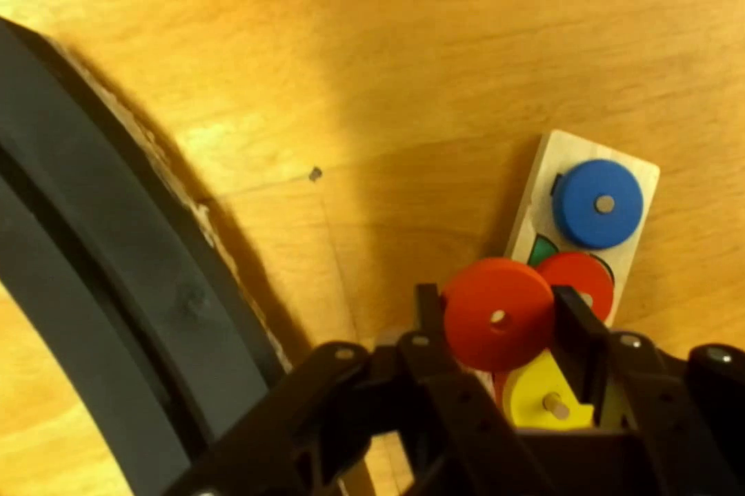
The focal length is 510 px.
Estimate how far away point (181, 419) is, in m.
0.181
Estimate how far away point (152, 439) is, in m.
0.177
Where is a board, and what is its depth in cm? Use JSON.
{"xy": [640, 171], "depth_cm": 21.9}
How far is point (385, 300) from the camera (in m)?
0.226
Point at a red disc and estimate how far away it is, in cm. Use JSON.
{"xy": [577, 273], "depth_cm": 20.8}
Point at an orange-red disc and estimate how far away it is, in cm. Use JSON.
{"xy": [478, 337], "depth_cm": 16.0}
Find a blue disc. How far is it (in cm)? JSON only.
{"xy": [599, 204], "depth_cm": 20.7}
